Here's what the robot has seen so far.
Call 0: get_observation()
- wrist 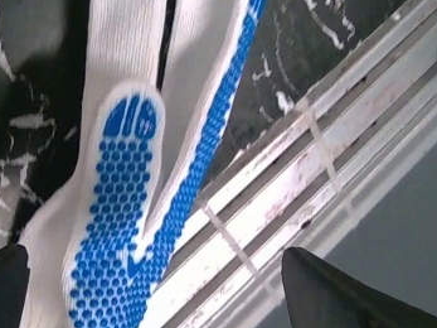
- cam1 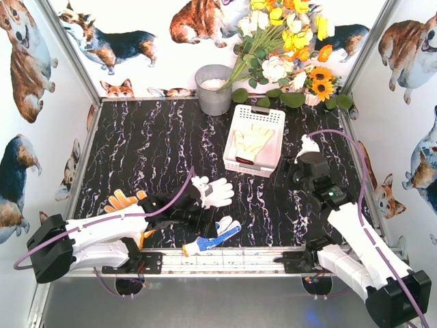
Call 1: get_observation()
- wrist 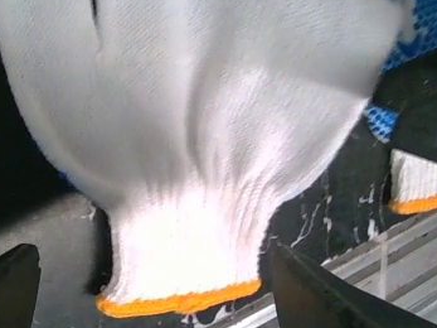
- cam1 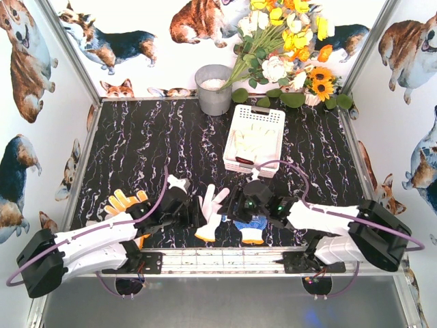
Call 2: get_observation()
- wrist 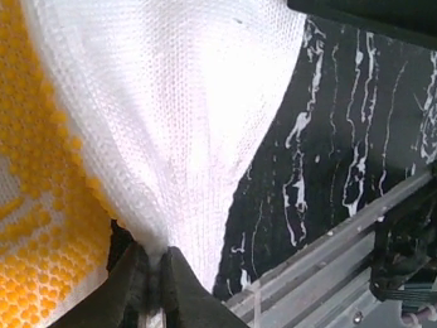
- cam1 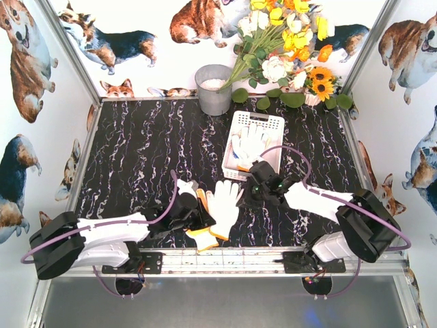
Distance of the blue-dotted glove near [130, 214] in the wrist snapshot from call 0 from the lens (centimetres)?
17.1 cm.
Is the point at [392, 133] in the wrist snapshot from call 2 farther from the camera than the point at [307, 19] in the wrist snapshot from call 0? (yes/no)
Yes.
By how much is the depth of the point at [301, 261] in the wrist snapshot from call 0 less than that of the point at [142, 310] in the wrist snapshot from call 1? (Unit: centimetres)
5.5 cm.
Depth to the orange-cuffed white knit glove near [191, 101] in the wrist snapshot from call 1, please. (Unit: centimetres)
17.3 cm.
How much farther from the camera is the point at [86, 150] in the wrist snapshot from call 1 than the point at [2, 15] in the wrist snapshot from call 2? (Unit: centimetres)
2.8 cm.
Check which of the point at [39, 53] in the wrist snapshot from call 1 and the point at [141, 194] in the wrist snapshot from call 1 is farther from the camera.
The point at [141, 194] in the wrist snapshot from call 1.
